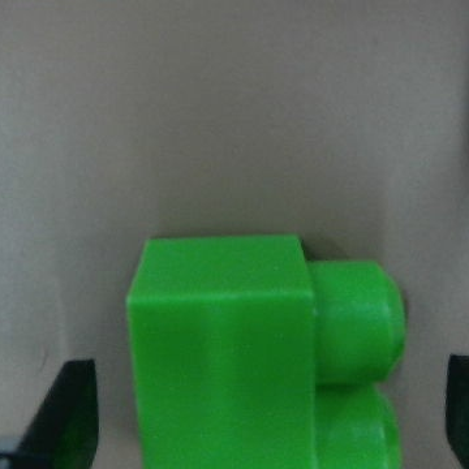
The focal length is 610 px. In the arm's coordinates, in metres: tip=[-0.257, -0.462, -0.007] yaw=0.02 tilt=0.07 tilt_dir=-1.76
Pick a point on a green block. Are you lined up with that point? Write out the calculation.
Green block: pixel (249, 332)
Spot straight below the gripper: (268, 374)
Gap right in the image ~ -0.005 m
Gap up in the image ~ 0.029 m
Image right, in the arm's axes = (cos(yaw), sin(yaw)) = (cos(0.02), sin(0.02)) = (1.000, 0.020)
Image up, in the arm's axes = (-sin(yaw), cos(yaw)) = (-0.020, 1.000)
Move = gap right * image right + gap up * image up = -0.005 * (1.000, 0.020) + 0.029 * (-0.020, 1.000) = (-0.006, 0.029) m
New position = tip + move = (-0.257, -0.462) + (-0.006, 0.029) = (-0.263, -0.433) m
Length of the move = sqrt((-0.006)**2 + 0.029**2) = 0.030 m
Lined up (within 0.02 m)? 0.030 >= 0.02, so no
